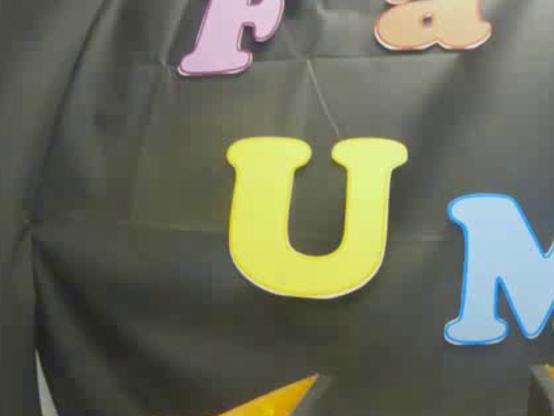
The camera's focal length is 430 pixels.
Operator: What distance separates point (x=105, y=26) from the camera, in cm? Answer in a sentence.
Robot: From where the picture was taken, point (x=105, y=26) is about 101.9 cm away.
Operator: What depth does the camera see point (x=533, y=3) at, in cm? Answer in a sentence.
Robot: Point (x=533, y=3) has a depth from the camera of 73.6 cm.
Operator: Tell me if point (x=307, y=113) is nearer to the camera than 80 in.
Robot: yes
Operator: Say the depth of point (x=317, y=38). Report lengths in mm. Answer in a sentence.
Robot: Seen from the camera, point (x=317, y=38) lies at a depth of 875 mm.
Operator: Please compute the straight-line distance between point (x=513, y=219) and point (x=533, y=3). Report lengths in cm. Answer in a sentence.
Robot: In the real scene, point (x=513, y=219) and point (x=533, y=3) are separated by 59.9 cm, point to point.
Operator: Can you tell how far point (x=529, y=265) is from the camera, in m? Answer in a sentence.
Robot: Point (x=529, y=265) lies at roughly 0.669 m from the camera.
